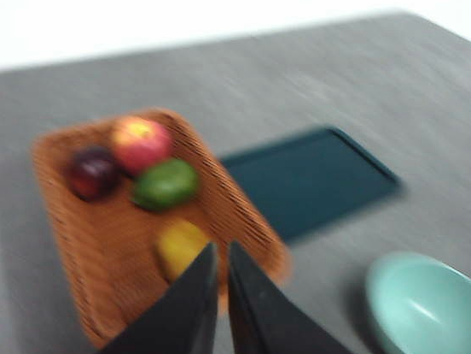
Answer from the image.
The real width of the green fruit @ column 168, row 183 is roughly 5.1 centimetres.
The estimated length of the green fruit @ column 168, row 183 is 8.2 centimetres.
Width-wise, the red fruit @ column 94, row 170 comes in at 5.9 centimetres.
